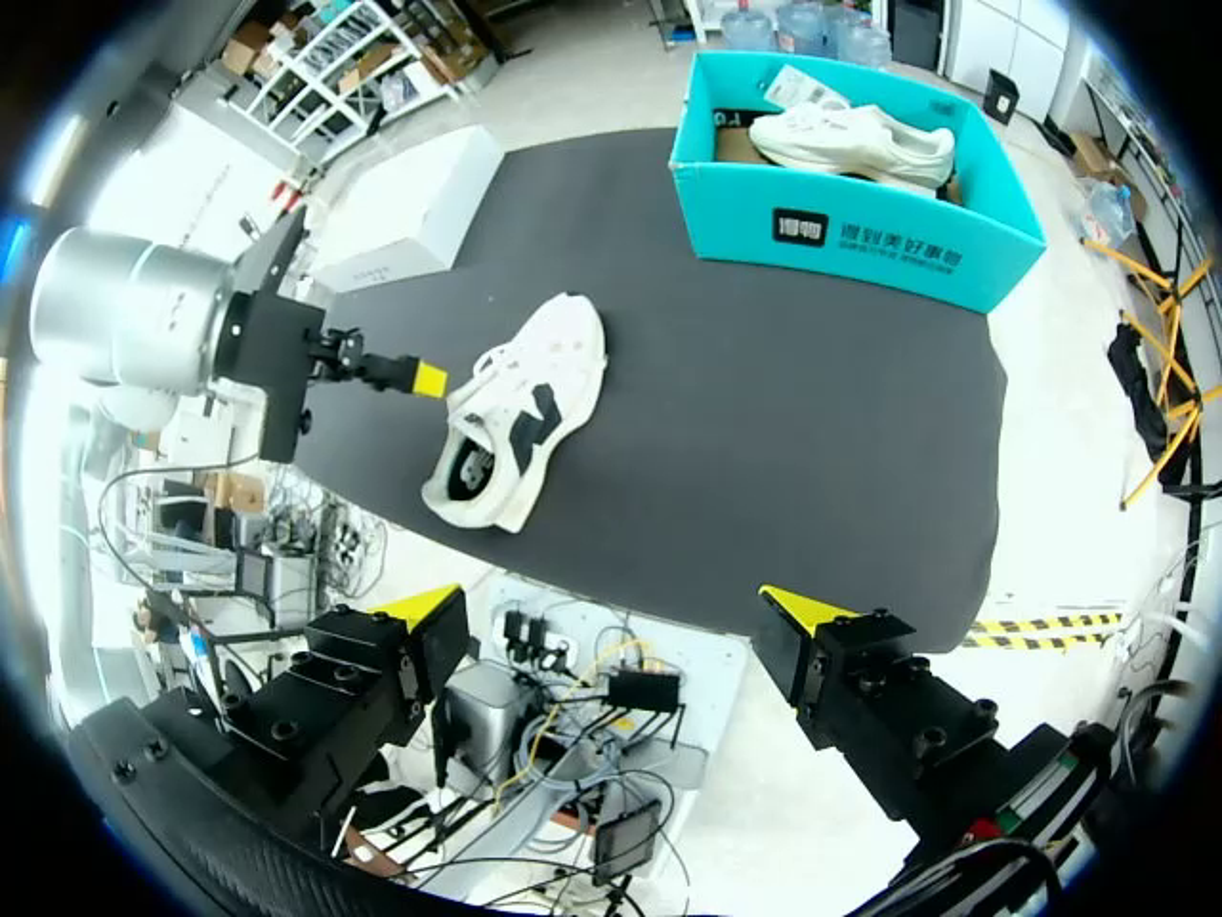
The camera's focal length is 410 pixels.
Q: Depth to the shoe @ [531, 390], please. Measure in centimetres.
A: 40.5 centimetres
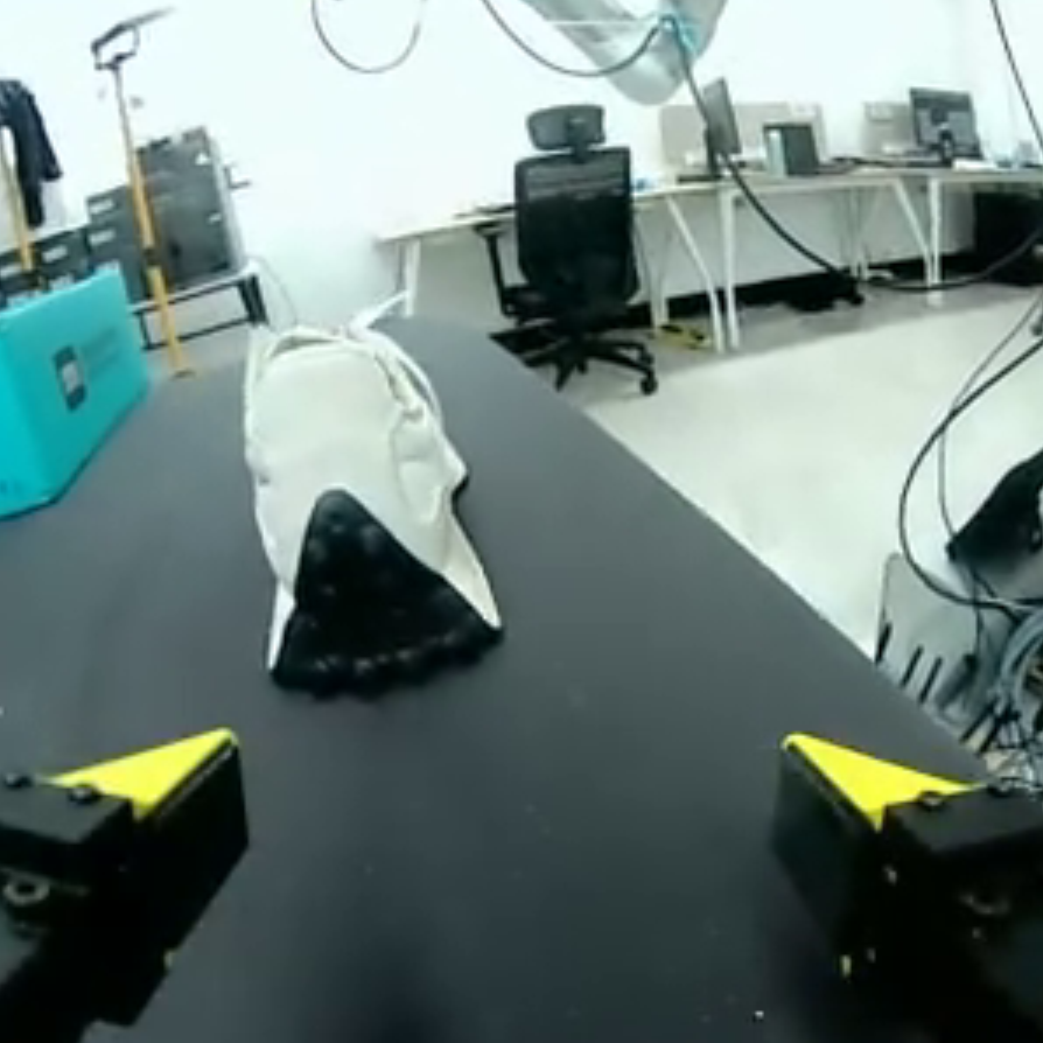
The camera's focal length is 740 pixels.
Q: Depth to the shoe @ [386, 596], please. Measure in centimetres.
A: 25.1 centimetres
